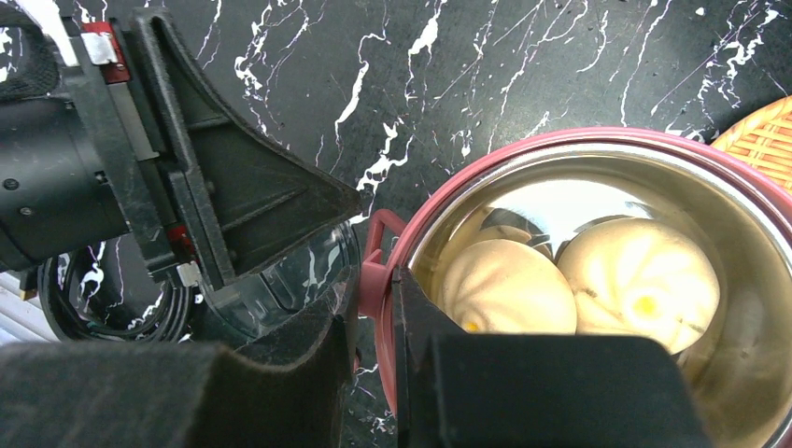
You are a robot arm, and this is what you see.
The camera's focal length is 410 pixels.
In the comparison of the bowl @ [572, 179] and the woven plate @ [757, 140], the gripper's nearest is the bowl.
